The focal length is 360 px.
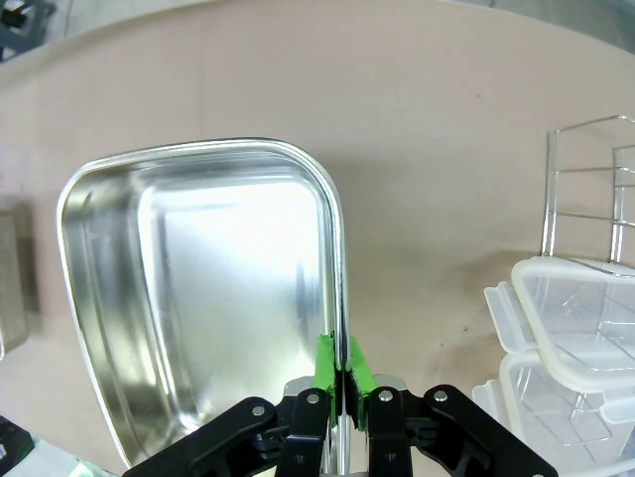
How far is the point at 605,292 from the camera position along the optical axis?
27.9cm

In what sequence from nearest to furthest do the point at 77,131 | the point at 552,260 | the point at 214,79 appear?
the point at 552,260 → the point at 214,79 → the point at 77,131

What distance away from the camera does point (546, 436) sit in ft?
1.007

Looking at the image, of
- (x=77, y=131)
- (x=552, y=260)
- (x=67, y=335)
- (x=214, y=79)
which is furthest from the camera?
(x=67, y=335)

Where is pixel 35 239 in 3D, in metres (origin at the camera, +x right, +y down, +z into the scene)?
(-0.352, -0.010, 0.350)

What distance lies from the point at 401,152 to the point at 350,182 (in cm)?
5.0

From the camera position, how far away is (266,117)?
300 mm

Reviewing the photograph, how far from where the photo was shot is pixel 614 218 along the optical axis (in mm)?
269

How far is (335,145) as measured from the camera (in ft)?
0.972

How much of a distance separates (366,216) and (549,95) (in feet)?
0.692

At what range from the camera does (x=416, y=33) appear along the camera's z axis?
0.273 m

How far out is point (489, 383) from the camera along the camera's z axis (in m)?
0.247

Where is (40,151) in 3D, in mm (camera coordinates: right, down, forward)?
(-340, -118, 335)

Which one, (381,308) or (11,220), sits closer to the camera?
(381,308)

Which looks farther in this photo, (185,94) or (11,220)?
(11,220)

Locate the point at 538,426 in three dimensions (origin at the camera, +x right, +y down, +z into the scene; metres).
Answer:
(0.241, 0.195, 0.307)

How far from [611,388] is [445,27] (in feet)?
1.016

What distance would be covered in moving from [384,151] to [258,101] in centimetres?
11.9

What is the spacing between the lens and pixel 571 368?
0.512 feet

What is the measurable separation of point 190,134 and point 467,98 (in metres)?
0.252

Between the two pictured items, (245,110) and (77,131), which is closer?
(245,110)

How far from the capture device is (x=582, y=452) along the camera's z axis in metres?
0.305

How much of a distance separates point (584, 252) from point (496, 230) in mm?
102
